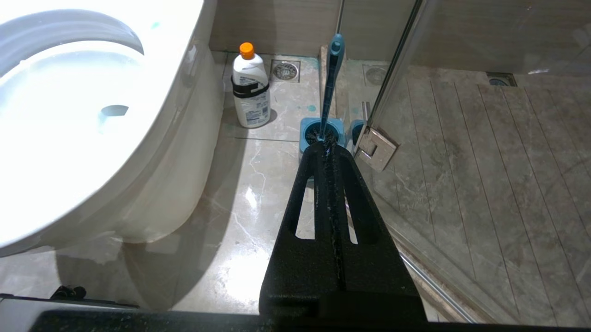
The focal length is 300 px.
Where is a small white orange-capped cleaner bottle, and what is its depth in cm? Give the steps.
Pixel: (249, 90)
Edge pixels: (232, 87), (269, 82)
Apparent size = sqrt((269 - 232)**2 + (87 - 82)**2) = 37 px
True size ~ 9.0 cm
Depth = focal length * true size / apparent size = 300 * 9.0 / 37 = 73.0 cm
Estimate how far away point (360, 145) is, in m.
0.52
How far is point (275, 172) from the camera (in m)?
0.78
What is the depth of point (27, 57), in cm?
50.5
